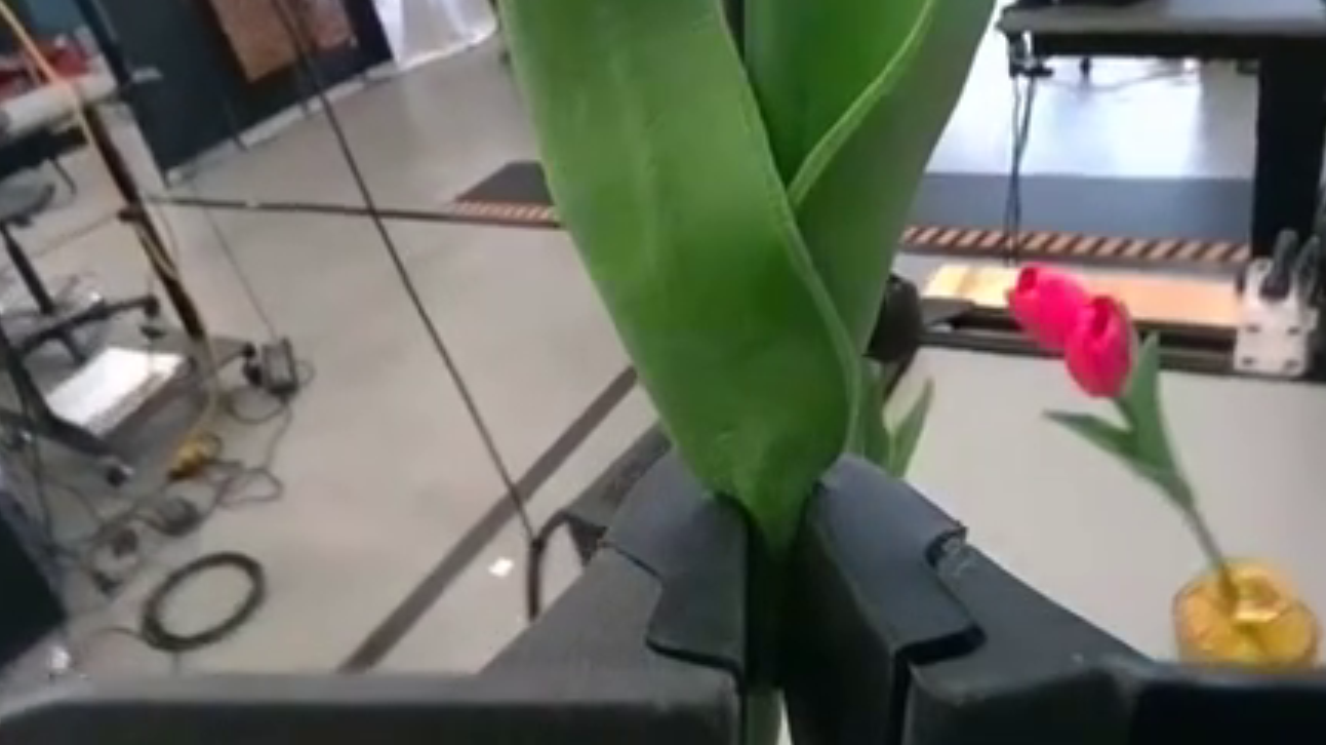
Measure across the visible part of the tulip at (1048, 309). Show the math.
True size ≈ 3.5 cm
Edges: (1010, 290), (1076, 323)
Apparent size = √((1076 − 1010)² + (323 − 290)²) = 74 px
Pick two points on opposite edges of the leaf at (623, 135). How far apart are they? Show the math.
True size ≈ 1.9 cm
Edges: (546, 162), (749, 92)
Apparent size = √((749 − 546)² + (162 − 92)²) = 215 px
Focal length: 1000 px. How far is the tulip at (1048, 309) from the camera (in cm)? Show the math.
Depth = focal length × true size ÷ apparent size = 1000 × 3.5 ÷ 74 = 47.3 cm
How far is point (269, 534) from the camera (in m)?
2.450
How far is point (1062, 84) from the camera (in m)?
3.703
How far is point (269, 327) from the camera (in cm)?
344.5
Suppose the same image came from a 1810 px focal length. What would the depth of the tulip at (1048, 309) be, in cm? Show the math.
Depth = focal length × true size ÷ apparent size = 1810 × 3.5 ÷ 74 = 85.6 cm
